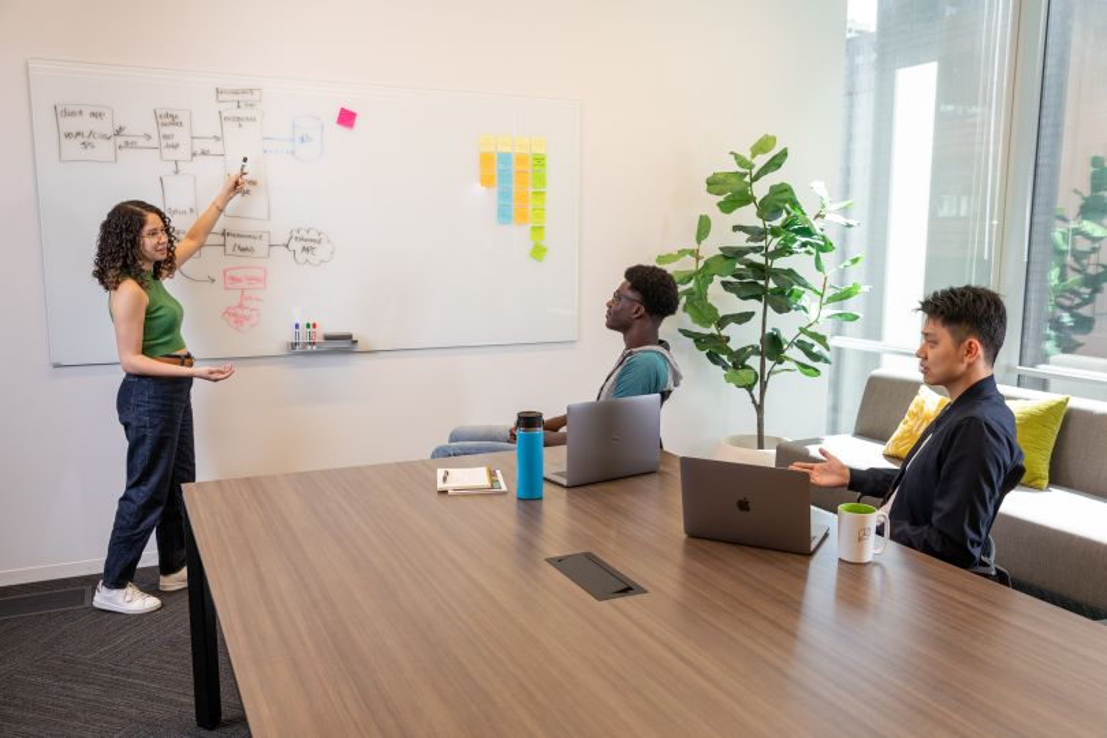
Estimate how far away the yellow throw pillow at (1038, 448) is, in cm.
355.3
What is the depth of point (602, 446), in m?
2.291
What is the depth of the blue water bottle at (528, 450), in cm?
213.5
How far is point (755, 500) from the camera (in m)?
1.793
